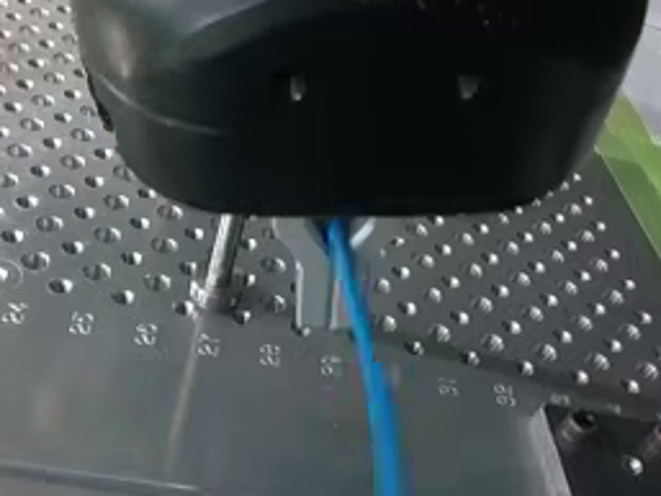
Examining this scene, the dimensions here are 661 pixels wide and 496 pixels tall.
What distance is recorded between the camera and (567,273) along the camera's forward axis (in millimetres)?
329

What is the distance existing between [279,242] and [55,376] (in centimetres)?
10.4

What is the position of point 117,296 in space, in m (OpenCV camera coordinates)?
(-0.069, 0.016, 0.248)

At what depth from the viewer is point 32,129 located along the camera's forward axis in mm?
311

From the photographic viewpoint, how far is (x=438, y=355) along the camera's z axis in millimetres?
269

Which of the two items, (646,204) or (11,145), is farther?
(646,204)

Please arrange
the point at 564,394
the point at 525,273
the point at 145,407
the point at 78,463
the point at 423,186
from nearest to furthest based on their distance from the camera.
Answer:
1. the point at 423,186
2. the point at 78,463
3. the point at 145,407
4. the point at 564,394
5. the point at 525,273

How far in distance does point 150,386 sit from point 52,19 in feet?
0.771

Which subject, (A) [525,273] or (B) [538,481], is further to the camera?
(A) [525,273]

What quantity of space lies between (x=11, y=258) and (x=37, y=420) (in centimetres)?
6.6

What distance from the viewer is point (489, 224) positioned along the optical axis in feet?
1.121

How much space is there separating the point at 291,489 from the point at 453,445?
0.056 metres

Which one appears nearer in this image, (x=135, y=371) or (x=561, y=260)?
(x=135, y=371)

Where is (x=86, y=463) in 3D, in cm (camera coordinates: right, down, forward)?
(-6.4, 5.6, 19.7)

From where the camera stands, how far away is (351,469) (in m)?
0.221

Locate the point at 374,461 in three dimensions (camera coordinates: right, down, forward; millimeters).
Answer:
(13, 62, 225)

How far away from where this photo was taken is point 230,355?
242mm

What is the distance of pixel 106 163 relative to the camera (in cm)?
30.2

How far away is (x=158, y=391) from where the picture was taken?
223 millimetres

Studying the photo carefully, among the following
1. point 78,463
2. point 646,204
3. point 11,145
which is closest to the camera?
point 78,463

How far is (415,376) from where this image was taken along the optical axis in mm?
257

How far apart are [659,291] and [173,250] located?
20.3 centimetres

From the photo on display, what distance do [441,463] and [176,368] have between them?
0.084m
